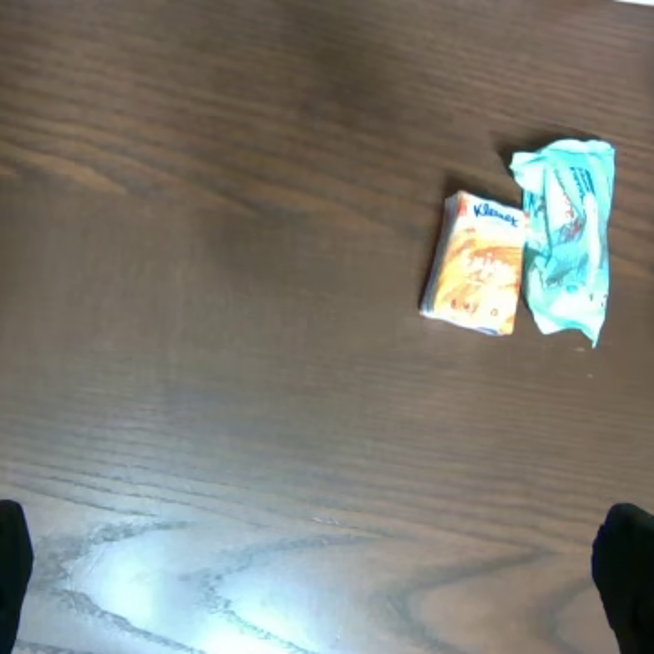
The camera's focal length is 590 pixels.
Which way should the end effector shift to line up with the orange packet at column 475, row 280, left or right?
right
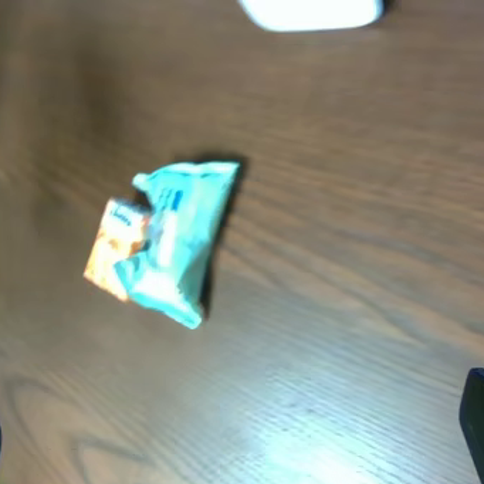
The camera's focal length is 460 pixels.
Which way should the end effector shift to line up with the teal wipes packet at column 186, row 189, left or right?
left
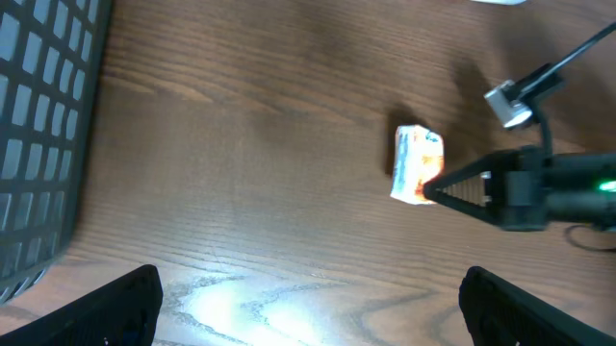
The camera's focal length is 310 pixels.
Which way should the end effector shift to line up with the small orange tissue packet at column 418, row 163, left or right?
right
